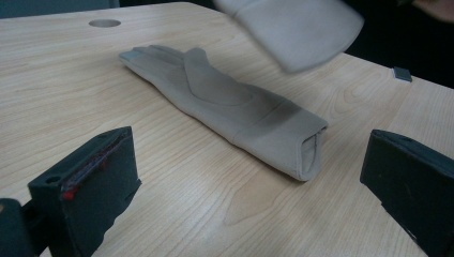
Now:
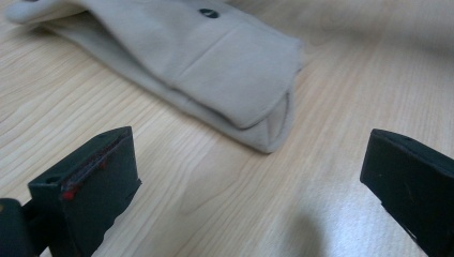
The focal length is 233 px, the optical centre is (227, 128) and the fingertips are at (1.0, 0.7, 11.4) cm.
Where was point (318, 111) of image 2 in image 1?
[341, 163]
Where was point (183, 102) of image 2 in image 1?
[233, 134]
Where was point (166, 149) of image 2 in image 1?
[215, 172]
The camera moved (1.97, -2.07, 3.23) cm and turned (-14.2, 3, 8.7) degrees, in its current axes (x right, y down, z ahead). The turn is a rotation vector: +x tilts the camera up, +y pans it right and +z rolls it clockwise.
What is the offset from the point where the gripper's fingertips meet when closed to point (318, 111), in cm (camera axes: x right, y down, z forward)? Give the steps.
In image 1: (341, 163)
Lens distortion: small, but the shift is too small to rely on once the turn is undone
Estimated depth ≈ 15.8 cm
Right of the camera = (x - centre x) · depth / focal length = (318 - 227) · 15.8 / 233 = 6.2 cm
Down from the camera = (y - centre y) · depth / focal length = (111 - 128) · 15.8 / 233 = -1.2 cm
From the fingertips = (right, down, depth) - fingertips = (6.2, -1.2, 15.8) - (1.0, 0.7, 11.4) = (5.2, -1.9, 4.4) cm
Would closing now pinch that exact spot? no
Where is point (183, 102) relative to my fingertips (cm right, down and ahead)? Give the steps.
In image 1: (233, 134)
Lens distortion: small
Corrected for the turn = (233, 134) rotated by (14.2, -3, -8.7) degrees = (217, 76)
Disparity in x = 217 - 183 = 34 px
Pixels from centre = 217 - 227 = -10 px
Depth = (focal length · move right - pixels from centre · move ahead) / disparity = (233 · 1.97 - (-10) · 3.23) / 34 = (459.01 - (-32.3)) / 34 = 491.31 / 34 = 14.5 cm
Right of the camera = (x - centre x) · depth / focal length = (183 - 227) · 14.5 / 233 = -2.7 cm
Down from the camera = (y - centre y) · depth / focal length = (102 - 128) · 14.5 / 233 = -1.6 cm
From the fingertips = (right, down, depth) - fingertips = (-2.7, -1.6, 14.5) - (1.0, 0.7, 11.4) = (-3.7, -2.3, 3.1) cm
Would closing now pinch that exact spot? no
